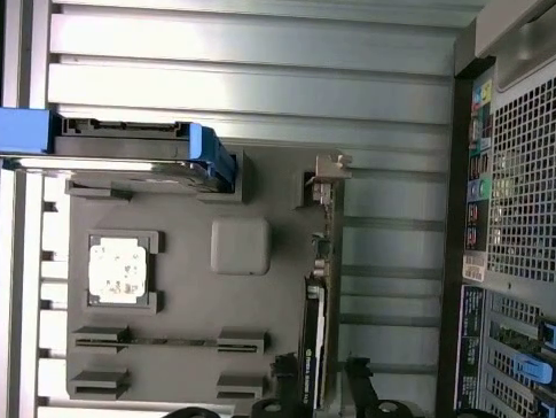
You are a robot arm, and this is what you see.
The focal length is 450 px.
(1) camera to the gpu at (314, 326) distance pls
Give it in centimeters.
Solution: About 28.3 centimetres
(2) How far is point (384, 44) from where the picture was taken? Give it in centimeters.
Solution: About 37.2 centimetres
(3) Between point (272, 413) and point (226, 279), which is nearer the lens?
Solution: Point (272, 413)
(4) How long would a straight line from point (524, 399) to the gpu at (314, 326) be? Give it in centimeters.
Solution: About 14.5 centimetres
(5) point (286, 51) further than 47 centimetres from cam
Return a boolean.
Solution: False
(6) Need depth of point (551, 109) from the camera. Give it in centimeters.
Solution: About 24.3 centimetres
